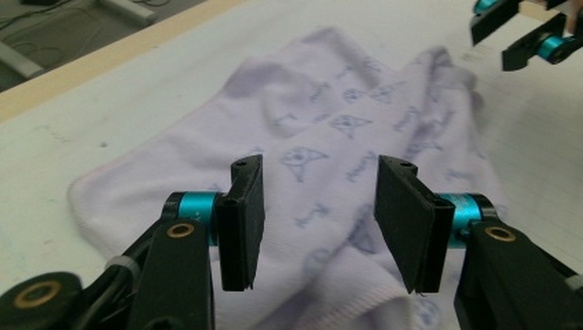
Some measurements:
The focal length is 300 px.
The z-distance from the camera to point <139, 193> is 23.2 cm.
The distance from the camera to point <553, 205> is 24.5 cm.
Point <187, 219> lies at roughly 7.3 cm from the camera.
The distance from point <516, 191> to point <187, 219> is 28.3 cm.
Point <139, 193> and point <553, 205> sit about 33.7 cm from each other.
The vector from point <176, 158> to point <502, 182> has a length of 28.3 cm.
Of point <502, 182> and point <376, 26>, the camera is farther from point <376, 26>.
